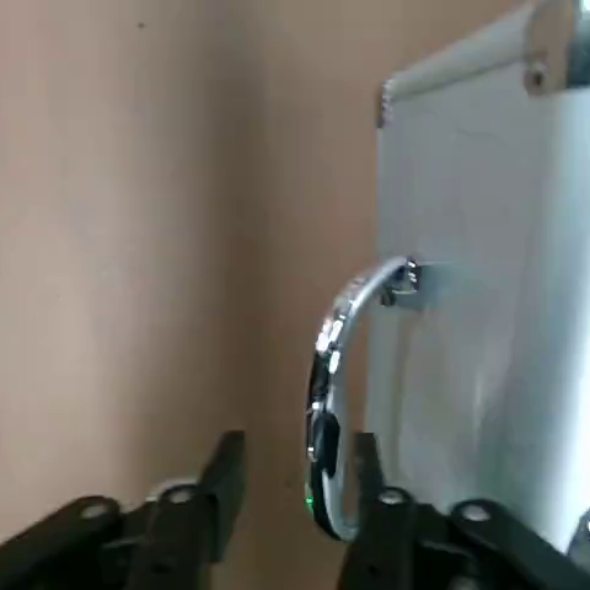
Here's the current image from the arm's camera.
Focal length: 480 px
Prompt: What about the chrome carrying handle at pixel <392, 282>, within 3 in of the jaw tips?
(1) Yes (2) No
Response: 2

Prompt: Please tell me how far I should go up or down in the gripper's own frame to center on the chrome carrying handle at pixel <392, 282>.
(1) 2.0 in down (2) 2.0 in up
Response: 2

